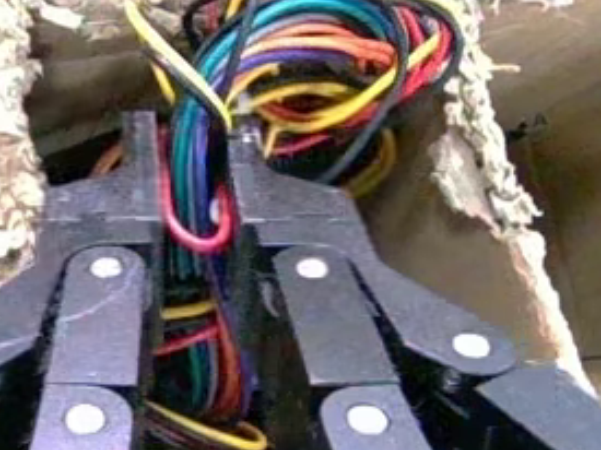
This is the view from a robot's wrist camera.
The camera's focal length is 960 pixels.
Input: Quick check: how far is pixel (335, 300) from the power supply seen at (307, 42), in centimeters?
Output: The distance is about 7 cm.
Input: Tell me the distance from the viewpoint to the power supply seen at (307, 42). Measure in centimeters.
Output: Depth: 17 cm.
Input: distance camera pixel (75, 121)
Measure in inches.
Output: It's 8 in away.
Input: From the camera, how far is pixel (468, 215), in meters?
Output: Close to 0.18 m.
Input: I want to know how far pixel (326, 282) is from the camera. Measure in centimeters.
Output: Roughly 11 cm.
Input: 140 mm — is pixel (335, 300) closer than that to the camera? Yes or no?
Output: yes
